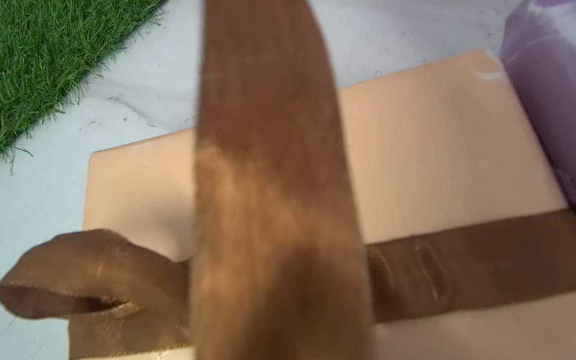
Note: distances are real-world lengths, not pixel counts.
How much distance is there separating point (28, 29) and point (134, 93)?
0.108 meters

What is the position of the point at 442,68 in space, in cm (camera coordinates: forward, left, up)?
(12.1, -5.4, 3.7)

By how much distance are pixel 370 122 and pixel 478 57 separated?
4.2 centimetres

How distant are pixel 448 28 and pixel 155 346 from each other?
20.6 centimetres

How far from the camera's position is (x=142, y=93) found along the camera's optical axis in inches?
8.91

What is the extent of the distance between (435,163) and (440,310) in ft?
0.133

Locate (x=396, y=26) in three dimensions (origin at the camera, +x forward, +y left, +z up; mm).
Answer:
(203, -64, 87)

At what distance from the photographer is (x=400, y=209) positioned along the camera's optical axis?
0.362 ft

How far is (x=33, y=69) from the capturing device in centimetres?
23.3

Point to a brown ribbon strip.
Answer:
(267,171)

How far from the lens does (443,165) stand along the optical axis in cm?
11.1

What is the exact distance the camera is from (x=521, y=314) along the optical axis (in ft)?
0.318

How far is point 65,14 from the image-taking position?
0.792 feet

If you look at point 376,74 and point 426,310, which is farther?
point 376,74

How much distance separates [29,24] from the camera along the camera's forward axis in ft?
0.803

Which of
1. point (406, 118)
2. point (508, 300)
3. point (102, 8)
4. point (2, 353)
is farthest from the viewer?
point (102, 8)

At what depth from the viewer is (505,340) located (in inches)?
3.78

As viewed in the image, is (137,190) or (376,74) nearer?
(137,190)
